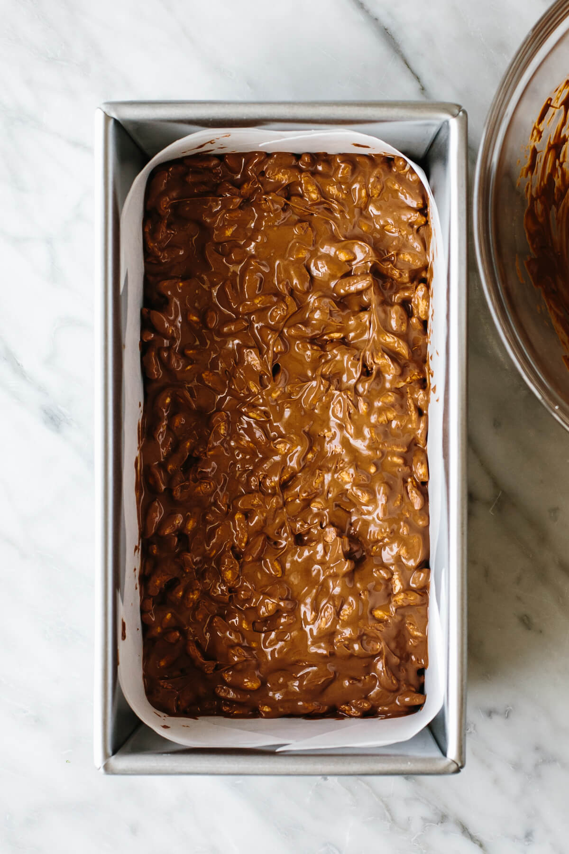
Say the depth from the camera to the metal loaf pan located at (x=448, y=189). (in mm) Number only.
302
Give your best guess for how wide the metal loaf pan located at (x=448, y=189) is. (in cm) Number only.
12.6
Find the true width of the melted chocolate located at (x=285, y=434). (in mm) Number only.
107
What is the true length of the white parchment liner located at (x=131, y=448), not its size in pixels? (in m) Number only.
0.226
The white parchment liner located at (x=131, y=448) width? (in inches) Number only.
4.5
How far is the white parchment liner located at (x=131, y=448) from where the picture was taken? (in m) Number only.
0.315
